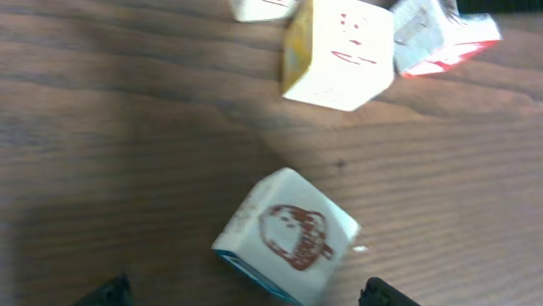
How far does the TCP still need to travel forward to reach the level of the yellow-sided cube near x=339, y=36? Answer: 5.4 centimetres
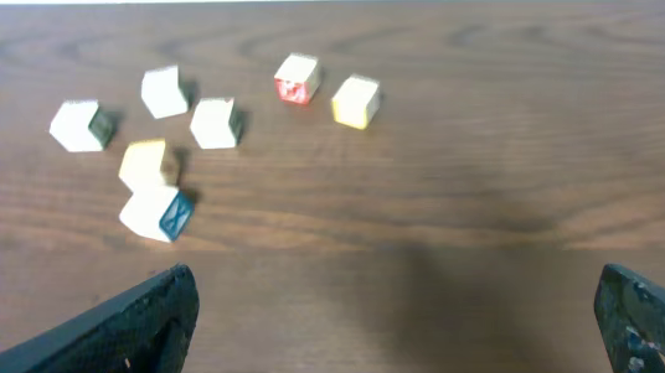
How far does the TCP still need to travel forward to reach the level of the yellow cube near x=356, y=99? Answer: 27.0 centimetres
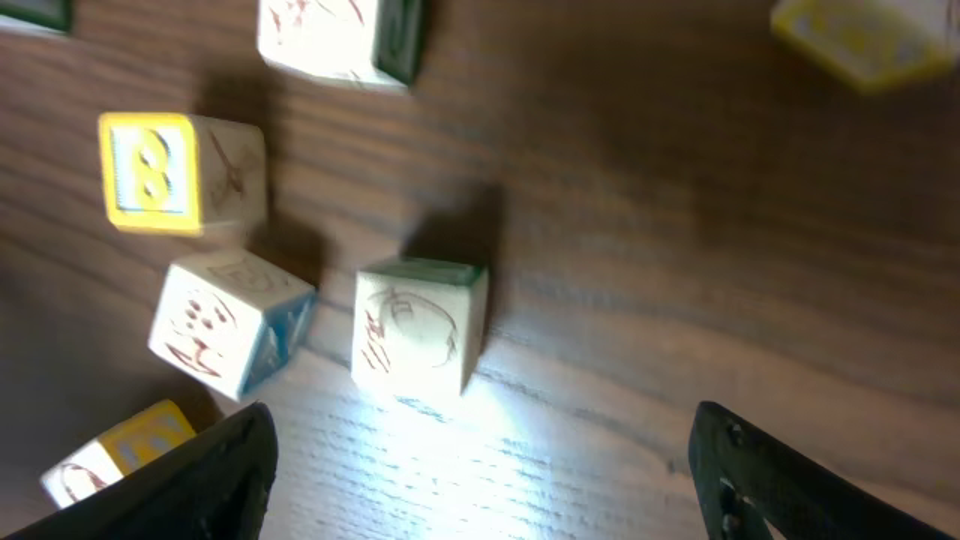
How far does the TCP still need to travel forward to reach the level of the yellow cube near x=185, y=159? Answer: 5.5 centimetres
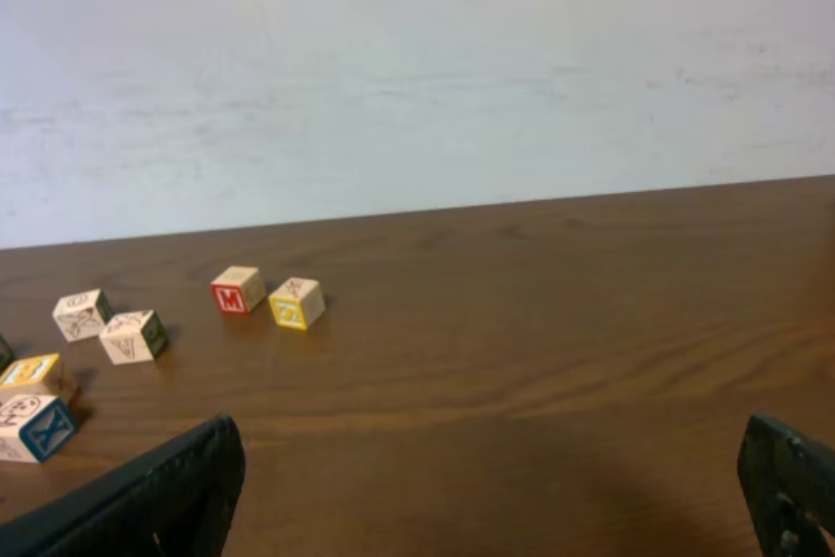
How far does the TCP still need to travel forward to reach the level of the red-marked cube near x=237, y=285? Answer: 30.9 centimetres
